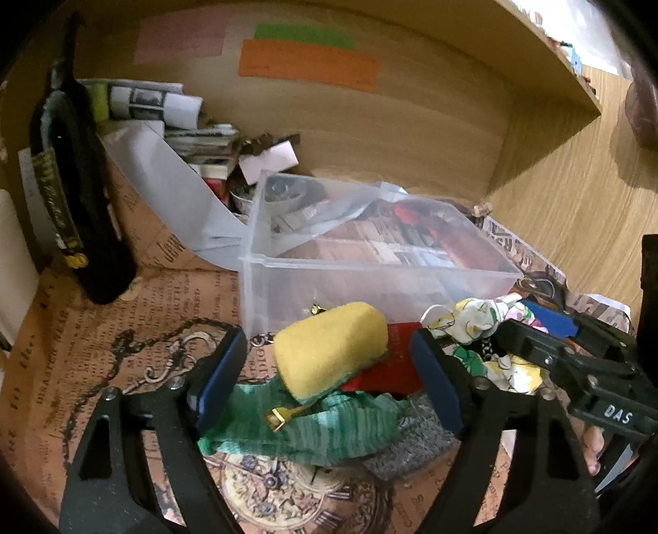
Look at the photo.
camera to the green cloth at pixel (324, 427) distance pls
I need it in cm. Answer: 9.6 centimeters.
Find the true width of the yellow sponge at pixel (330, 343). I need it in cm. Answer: 3.9 centimeters.
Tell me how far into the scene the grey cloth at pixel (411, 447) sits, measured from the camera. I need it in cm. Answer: 10.4 centimeters.
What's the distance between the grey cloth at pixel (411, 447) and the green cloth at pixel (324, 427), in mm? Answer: 53 millimeters.
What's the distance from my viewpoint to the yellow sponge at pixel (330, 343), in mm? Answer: 116 millimeters.
